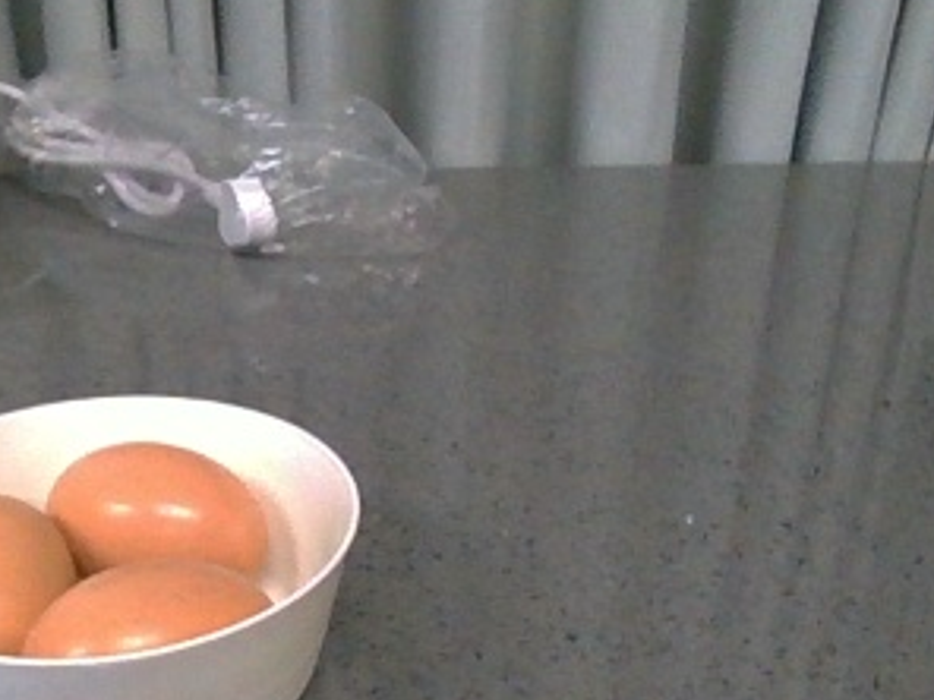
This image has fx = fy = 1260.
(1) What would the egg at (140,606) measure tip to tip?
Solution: Around 4.8 centimeters long.
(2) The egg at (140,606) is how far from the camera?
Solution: The egg at (140,606) sits about 26.0 centimeters away.
